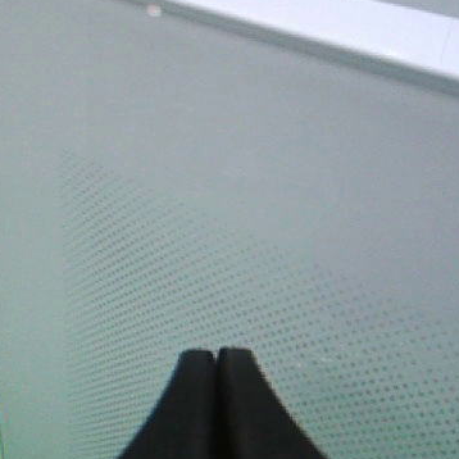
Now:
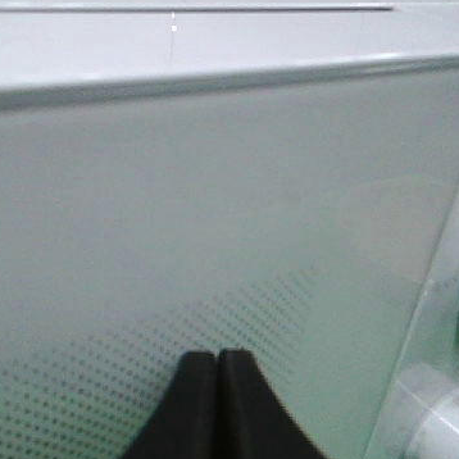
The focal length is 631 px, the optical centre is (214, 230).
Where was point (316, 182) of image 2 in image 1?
out of view
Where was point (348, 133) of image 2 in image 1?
out of view
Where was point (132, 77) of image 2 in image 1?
out of view
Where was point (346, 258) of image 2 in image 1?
out of view
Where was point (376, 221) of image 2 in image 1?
out of view
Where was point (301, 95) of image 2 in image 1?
out of view
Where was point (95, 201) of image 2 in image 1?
out of view
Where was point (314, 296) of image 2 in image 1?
out of view
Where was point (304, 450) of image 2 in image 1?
on the gripper
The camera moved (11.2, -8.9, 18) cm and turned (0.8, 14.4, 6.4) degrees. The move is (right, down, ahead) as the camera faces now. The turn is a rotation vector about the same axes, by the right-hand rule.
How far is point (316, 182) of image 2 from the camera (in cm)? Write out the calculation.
In image 1: out of view, so can't triangulate
Estimated depth: about 12.1 cm
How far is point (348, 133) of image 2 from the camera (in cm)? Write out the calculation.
In image 1: out of view, so can't triangulate
Estimated depth: about 12.1 cm
